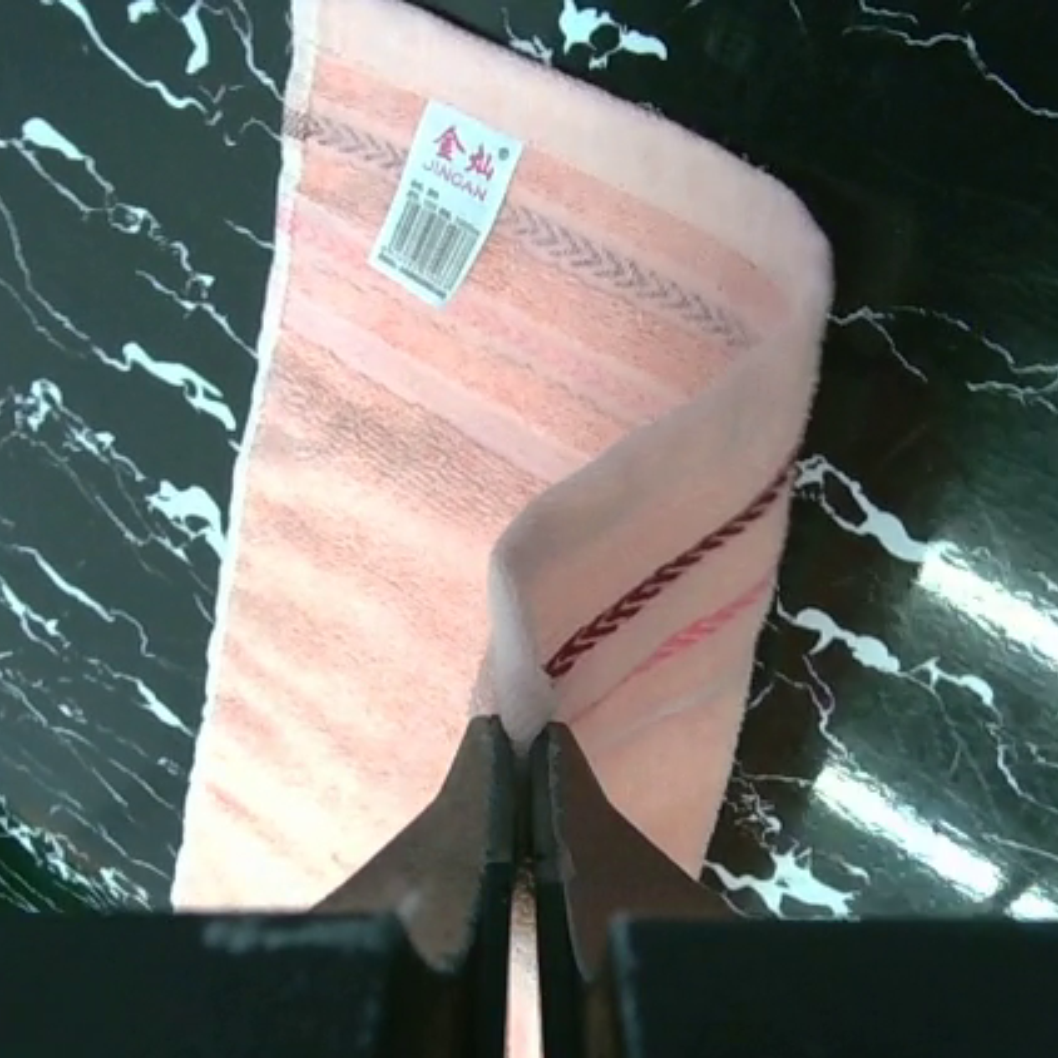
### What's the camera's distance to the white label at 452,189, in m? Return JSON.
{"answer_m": 0.249}

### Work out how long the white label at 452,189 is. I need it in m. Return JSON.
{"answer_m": 0.047}

